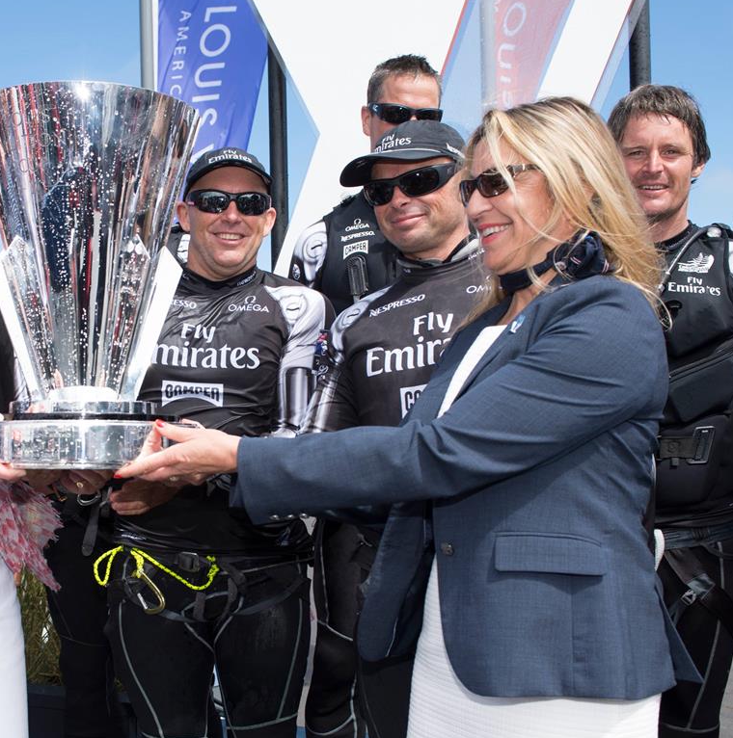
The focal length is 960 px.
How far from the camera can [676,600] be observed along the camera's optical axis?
2.81m

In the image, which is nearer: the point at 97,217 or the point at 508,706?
the point at 508,706

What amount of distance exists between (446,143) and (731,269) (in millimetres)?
954

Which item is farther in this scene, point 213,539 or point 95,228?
point 213,539

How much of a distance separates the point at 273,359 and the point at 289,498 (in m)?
1.33

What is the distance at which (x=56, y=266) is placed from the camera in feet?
7.01

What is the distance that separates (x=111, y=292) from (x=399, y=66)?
2.21m

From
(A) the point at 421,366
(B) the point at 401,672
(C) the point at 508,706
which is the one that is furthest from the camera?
(A) the point at 421,366

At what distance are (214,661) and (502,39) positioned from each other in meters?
6.38

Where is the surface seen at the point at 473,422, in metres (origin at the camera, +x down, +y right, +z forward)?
(0.09, 0.18, 1.66)

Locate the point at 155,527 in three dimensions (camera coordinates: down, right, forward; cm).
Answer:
(48, -64, 290)

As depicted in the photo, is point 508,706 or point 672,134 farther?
point 672,134

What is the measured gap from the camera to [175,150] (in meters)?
2.20

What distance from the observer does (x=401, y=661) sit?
2.04m

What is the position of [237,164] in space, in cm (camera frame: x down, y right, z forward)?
(-67, -42, 313)

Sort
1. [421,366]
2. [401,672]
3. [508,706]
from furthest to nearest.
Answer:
[421,366] → [401,672] → [508,706]

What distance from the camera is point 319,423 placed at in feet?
9.49

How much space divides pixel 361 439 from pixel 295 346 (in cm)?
140

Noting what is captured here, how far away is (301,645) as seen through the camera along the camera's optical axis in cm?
291

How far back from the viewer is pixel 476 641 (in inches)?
66.1

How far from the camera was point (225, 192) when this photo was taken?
3.14 m

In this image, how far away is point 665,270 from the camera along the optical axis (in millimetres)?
2657

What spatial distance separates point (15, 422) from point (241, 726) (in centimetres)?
138
